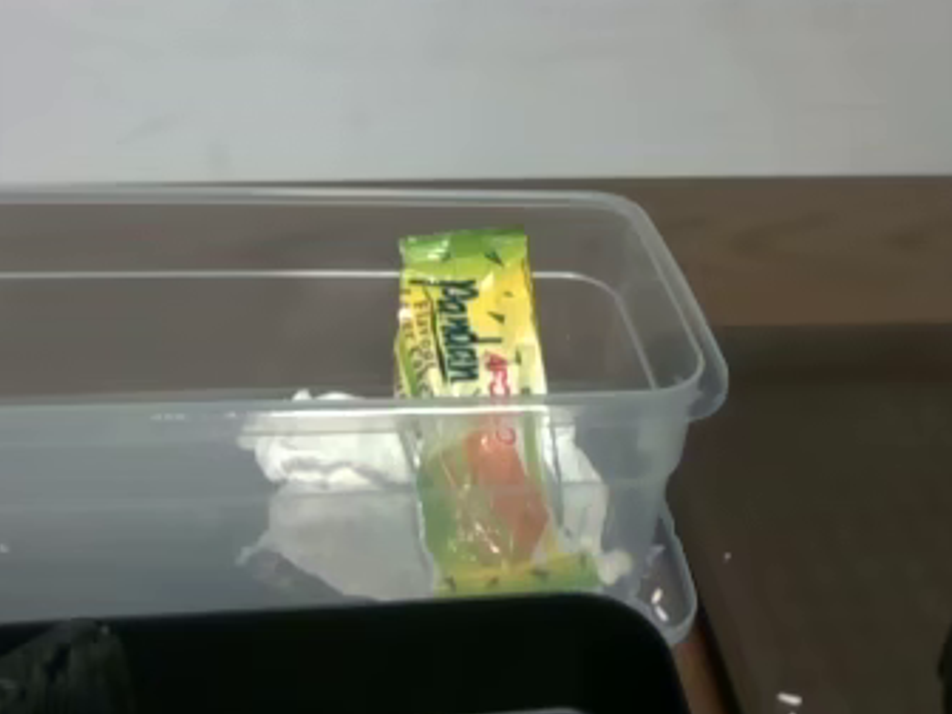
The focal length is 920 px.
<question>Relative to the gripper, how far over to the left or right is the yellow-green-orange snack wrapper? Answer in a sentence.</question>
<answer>To be in line with the yellow-green-orange snack wrapper, the fingertips should slide 0.020 meters left.</answer>
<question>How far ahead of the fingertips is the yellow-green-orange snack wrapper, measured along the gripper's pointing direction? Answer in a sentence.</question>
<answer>The gripper's remaining advance to be level with the yellow-green-orange snack wrapper is 0.210 meters.</answer>
